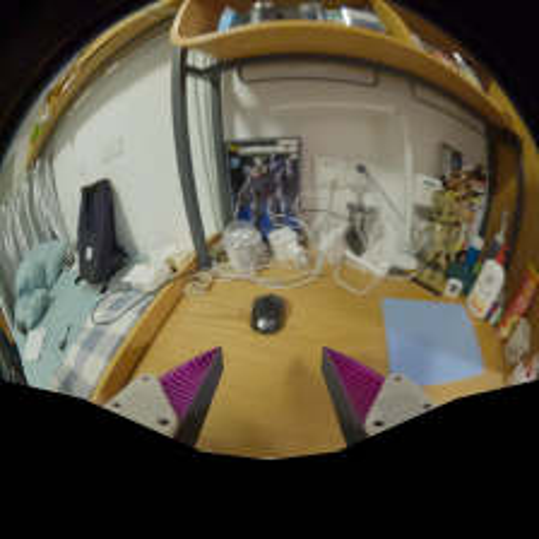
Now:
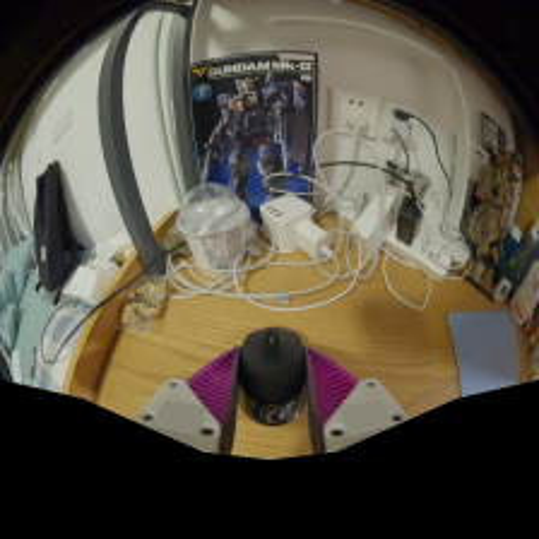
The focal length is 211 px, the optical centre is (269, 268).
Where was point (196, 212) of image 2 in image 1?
[232, 236]
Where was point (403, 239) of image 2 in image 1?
[355, 253]
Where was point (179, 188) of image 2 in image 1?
[217, 219]
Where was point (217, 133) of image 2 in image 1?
[244, 189]
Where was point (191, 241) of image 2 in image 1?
[229, 250]
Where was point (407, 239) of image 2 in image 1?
[359, 253]
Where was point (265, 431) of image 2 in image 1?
[259, 339]
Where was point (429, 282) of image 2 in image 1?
[373, 279]
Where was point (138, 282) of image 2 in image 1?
[195, 271]
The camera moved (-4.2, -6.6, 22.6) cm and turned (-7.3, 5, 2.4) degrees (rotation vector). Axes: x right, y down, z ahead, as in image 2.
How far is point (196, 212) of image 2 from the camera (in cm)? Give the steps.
Match in image 1: (232, 236)
Lens distortion: too large to triangulate
Depth by eye ~ 23.7 cm
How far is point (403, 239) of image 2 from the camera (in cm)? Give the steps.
Match in image 1: (355, 253)
Lens distortion: too large to triangulate
Depth by eye ~ 27.6 cm
